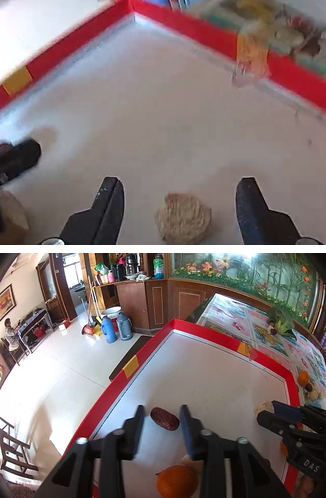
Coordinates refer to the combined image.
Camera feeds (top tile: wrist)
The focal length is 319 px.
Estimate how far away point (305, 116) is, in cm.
17.3
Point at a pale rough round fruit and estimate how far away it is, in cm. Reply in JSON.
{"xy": [183, 220], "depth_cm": 13.1}
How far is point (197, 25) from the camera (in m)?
0.22
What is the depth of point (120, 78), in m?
0.23
